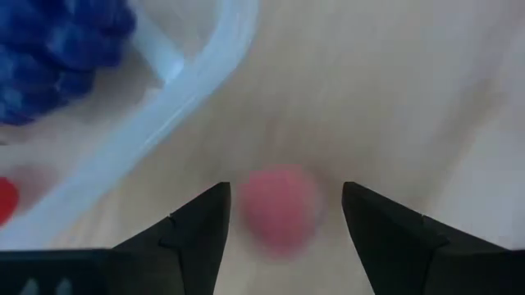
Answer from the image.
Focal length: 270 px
To get to the tupperware in this view, which way must the pink berry slide, left or right?

left

Is the pink berry more than 2 centimeters wide from edge to edge?

yes

Which way in the image, up or down, should the robot move the tupperware to put it at the pink berry?

down

